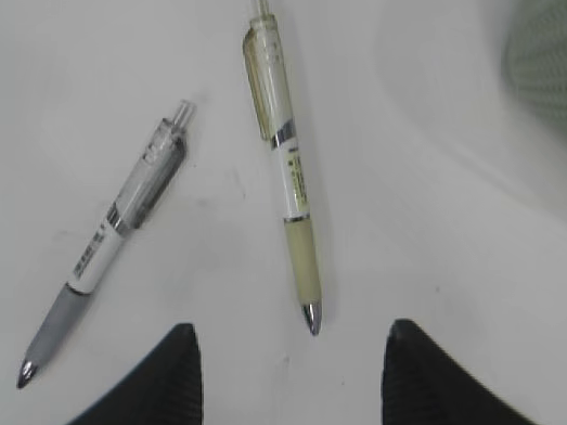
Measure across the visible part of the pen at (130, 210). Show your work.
Real span: about 14.6 cm
Opposite edges: (28, 382), (193, 104)
Span in the image = sqrt((193 - 28)^2 + (382 - 104)^2) = 323 px
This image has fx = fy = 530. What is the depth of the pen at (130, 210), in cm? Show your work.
Depth = focal length * real span / span in the image = 530 * 14.6 / 323 = 24.0 cm
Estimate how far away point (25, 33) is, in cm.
22.4
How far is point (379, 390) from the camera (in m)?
0.26
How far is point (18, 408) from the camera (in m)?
0.25
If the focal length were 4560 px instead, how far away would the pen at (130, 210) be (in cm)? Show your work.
Depth = focal length * real span / span in the image = 4560 * 14.6 / 323 = 206.1 cm
